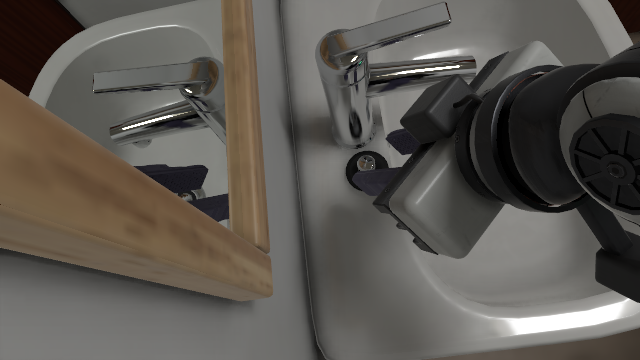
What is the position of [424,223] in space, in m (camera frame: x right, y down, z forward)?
(0.055, 0.023, 0.219)

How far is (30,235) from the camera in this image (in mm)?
76

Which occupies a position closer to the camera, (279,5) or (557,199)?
(557,199)

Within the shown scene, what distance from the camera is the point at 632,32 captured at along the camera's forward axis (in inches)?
57.63

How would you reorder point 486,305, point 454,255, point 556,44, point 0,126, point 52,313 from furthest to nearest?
point 556,44 > point 486,305 > point 454,255 > point 52,313 > point 0,126

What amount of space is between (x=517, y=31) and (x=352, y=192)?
37.2cm

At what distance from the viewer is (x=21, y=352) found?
8.7 cm

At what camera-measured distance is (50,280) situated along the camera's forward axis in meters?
0.098

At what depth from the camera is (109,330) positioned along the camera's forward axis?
116 mm

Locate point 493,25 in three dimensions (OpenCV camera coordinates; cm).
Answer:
(25.8, -23.0, 62.2)

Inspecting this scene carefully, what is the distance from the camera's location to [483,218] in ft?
0.739

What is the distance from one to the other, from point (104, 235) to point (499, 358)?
4.404 feet

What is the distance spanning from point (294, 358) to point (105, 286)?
0.243 meters

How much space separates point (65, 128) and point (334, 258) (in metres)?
0.375

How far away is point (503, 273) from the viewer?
52.7cm

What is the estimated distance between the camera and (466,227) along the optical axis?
22.3 centimetres

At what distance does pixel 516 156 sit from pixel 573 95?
0.039 m

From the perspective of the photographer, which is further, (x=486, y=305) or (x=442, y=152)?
(x=486, y=305)

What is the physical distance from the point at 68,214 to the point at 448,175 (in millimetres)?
184

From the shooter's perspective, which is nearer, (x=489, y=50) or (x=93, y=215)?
(x=93, y=215)

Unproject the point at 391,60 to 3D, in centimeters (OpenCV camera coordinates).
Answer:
(10.9, -18.3, 63.9)

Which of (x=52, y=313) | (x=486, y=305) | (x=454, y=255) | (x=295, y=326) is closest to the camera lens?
(x=52, y=313)

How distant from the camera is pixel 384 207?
0.800ft
